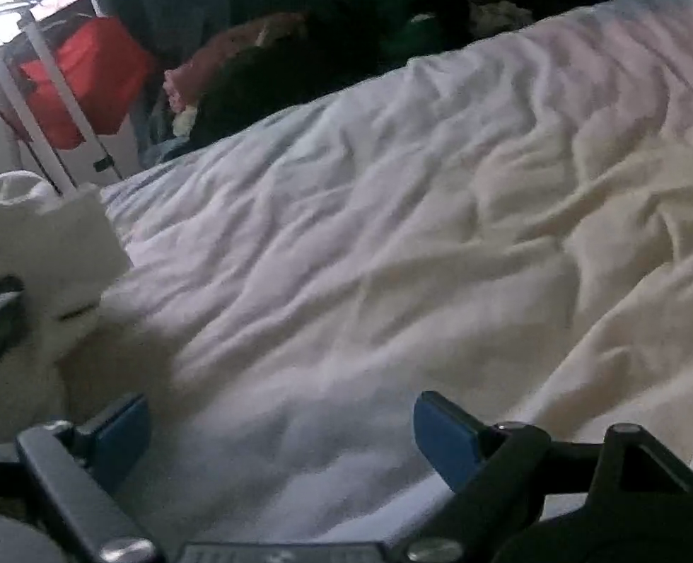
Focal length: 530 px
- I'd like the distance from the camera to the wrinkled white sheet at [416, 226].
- 32.5 centimeters.
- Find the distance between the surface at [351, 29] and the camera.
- 106.1 centimeters.
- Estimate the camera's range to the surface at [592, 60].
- 43.5 centimeters.
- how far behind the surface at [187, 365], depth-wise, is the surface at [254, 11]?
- 102.8 centimeters.
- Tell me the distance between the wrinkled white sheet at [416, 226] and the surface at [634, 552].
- 28.1 centimeters.
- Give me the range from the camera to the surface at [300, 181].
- 41.5 centimeters.
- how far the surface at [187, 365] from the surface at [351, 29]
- 99.2 centimeters.
